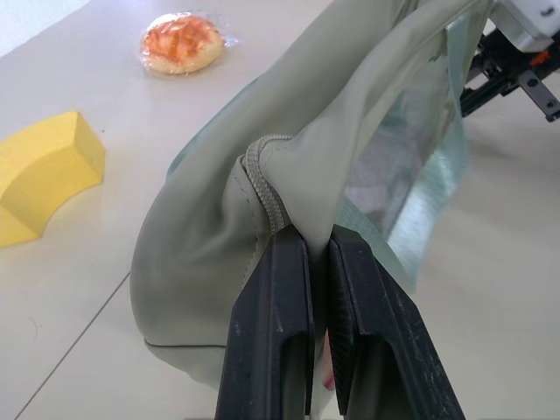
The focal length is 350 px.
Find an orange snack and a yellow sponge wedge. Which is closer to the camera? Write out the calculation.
Orange snack: at (181, 44), depth ≈ 38.5 cm
Yellow sponge wedge: at (53, 159), depth ≈ 27.8 cm
Depths: 27.8 < 38.5
Closer to the camera: yellow sponge wedge
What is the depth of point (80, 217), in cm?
29.1
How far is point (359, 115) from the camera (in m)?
0.09
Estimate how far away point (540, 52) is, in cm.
21.7
